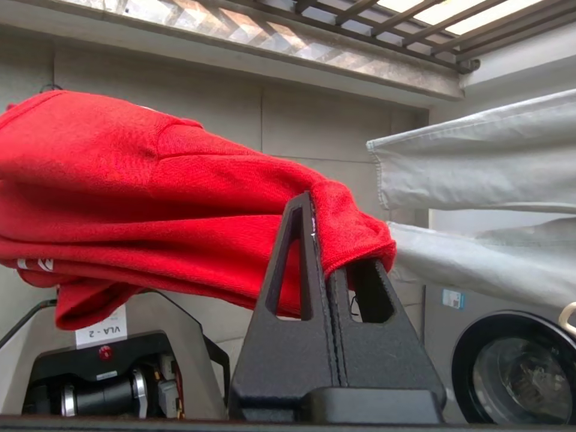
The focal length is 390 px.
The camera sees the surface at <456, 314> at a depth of 162.9 centimeters.
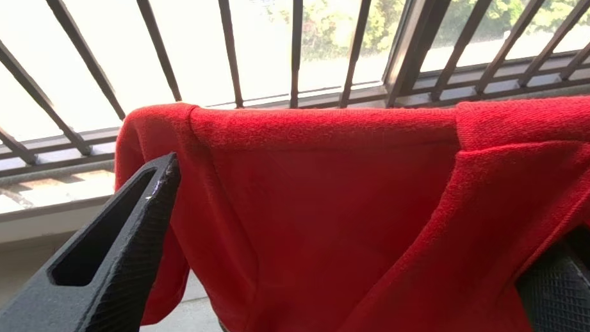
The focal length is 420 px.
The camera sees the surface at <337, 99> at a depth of 105.1 centimeters.
